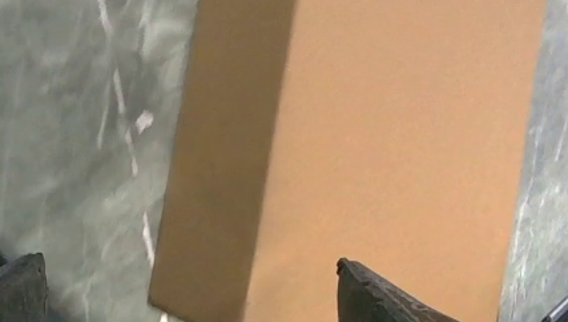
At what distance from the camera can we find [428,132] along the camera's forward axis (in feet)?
0.851

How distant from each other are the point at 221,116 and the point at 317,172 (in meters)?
0.043

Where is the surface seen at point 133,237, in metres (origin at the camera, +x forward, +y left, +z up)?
(0.225, 0.061, -0.031)

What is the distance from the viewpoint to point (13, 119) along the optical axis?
18.9 cm

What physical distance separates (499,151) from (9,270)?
0.826ft

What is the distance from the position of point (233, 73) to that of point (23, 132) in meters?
0.080

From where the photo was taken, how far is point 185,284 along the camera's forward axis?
0.708 feet

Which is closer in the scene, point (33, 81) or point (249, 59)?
point (33, 81)

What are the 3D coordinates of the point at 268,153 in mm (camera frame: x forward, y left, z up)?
(199, 6, 2)

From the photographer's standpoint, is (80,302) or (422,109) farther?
(422,109)

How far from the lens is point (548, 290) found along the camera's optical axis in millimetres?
537

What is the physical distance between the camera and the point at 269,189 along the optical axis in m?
0.197

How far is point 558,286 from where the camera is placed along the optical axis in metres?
0.553

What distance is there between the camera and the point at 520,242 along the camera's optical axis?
48.8 cm

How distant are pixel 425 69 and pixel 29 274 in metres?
0.185

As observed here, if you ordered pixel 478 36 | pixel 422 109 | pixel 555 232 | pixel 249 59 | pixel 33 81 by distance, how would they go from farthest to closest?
pixel 555 232 > pixel 478 36 > pixel 422 109 > pixel 249 59 > pixel 33 81

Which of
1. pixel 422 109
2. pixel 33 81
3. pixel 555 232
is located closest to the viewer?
pixel 33 81

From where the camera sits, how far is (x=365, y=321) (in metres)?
0.121

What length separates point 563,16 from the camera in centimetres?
51.2

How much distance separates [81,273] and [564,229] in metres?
0.477

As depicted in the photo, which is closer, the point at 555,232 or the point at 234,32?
the point at 234,32

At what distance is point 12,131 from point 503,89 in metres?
0.234

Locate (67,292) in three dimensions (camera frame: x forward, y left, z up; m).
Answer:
(0.206, 0.082, -0.049)
